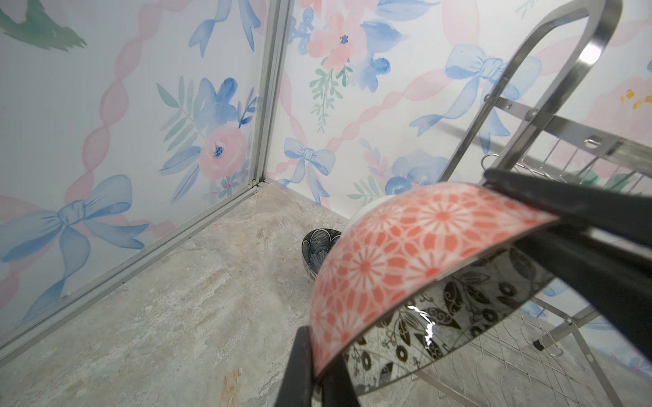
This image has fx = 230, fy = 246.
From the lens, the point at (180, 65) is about 33.6 cm away.
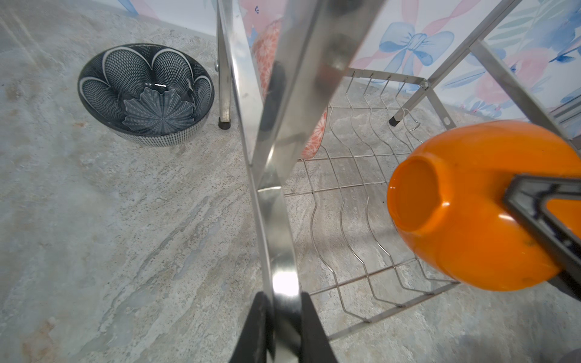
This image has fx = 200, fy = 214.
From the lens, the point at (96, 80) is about 19.5 cm away.
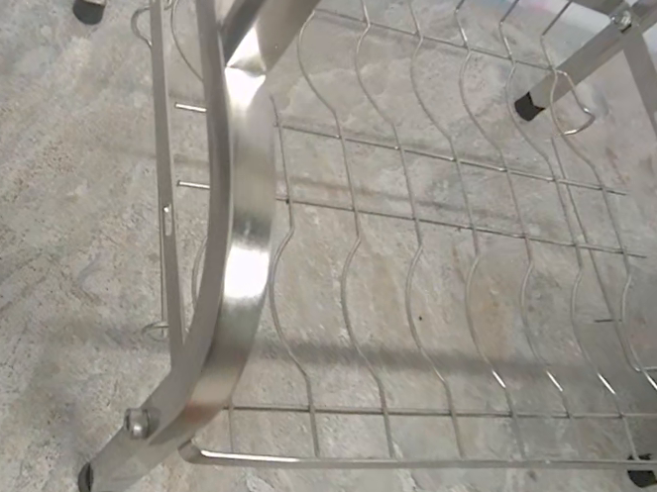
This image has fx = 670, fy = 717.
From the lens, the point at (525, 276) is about 43.9 cm away.
